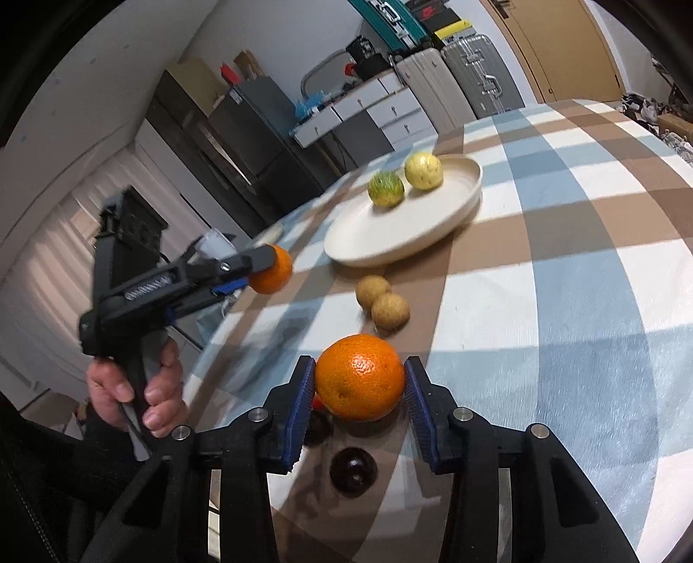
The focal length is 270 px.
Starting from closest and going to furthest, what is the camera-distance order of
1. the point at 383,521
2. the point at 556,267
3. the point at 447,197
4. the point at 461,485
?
the point at 461,485 < the point at 383,521 < the point at 556,267 < the point at 447,197

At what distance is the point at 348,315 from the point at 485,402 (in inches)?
5.65

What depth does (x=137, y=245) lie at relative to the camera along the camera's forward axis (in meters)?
0.167

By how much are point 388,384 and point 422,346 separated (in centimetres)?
6.5

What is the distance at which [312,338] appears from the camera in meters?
0.240

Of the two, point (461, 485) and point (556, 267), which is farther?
point (556, 267)

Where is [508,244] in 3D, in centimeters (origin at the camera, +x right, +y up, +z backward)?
(11.3, 4.2, -17.4)

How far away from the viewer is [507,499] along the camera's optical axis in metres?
0.075

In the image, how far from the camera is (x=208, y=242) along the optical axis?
1.092 m

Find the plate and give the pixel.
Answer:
(390, 242)

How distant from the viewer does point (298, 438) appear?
2.99 inches

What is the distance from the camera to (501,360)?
0.124 m

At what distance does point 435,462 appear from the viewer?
6.2cm

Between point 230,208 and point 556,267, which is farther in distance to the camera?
point 230,208

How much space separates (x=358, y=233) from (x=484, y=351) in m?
0.238

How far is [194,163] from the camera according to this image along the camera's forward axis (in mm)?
2463

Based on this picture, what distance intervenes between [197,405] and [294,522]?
0.254m

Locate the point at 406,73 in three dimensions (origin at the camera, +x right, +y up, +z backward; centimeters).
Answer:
(32.0, 149.7, -126.1)
